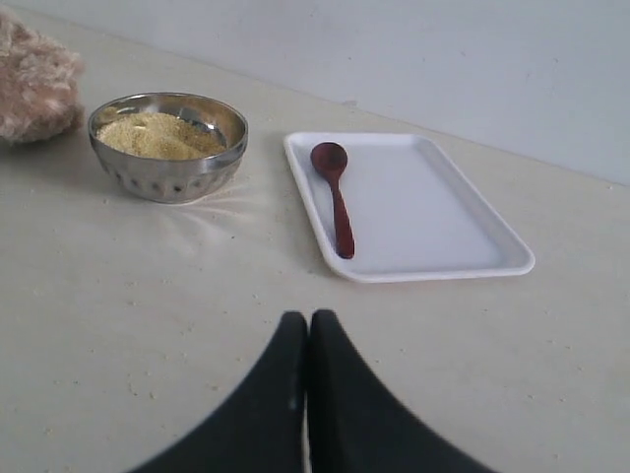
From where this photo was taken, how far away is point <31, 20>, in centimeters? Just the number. 81.3
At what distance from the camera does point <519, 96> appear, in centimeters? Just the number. 59.7
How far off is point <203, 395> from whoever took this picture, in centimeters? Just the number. 29.8
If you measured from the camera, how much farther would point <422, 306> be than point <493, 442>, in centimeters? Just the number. 8.6
